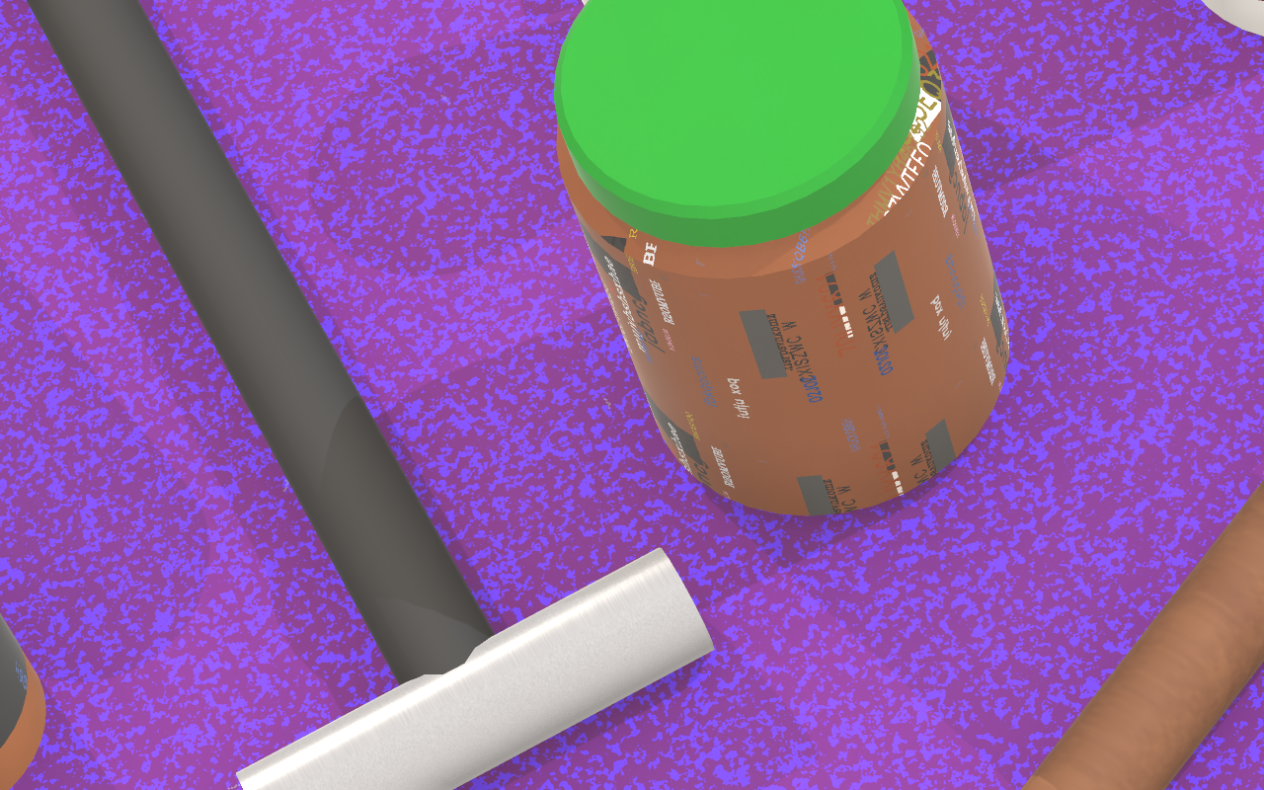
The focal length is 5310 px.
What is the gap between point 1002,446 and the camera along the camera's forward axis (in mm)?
1242

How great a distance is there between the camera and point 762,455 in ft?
3.988

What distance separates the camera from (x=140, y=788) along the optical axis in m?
1.241

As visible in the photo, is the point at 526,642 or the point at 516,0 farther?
the point at 516,0

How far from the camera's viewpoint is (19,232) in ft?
4.386

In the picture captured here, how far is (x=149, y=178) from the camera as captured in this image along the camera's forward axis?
4.290 feet

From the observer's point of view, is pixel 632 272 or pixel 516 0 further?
pixel 516 0

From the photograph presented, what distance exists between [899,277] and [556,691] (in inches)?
4.92

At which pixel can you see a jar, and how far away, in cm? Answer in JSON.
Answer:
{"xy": [784, 241], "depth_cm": 115.0}

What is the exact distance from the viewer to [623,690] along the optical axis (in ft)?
3.981

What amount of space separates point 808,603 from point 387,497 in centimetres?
10.2

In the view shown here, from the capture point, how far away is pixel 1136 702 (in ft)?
3.834

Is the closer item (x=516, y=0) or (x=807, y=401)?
(x=807, y=401)

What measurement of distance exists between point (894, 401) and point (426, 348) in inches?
5.54

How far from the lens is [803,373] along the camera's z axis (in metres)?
1.185

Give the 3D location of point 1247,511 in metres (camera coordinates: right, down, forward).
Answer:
(0.138, 0.026, 1.192)

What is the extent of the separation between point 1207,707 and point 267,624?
0.755ft

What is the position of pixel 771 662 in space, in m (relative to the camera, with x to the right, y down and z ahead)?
(0.032, 0.062, 1.223)
